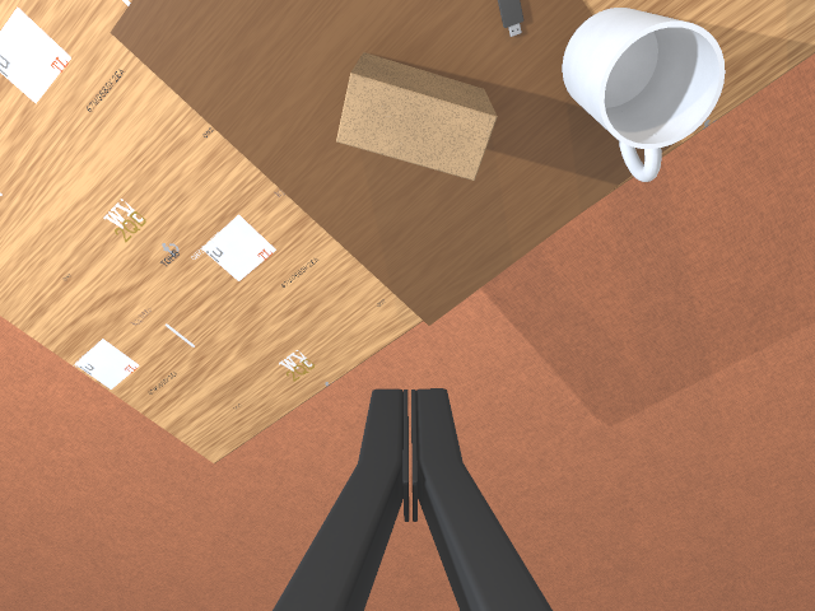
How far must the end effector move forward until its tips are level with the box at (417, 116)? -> 25.2cm
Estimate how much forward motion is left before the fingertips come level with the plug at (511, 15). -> 33.6cm
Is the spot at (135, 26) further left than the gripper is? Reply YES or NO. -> YES
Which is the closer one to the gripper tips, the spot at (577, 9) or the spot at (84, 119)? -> The spot at (577, 9)
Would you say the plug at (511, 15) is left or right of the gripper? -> Right
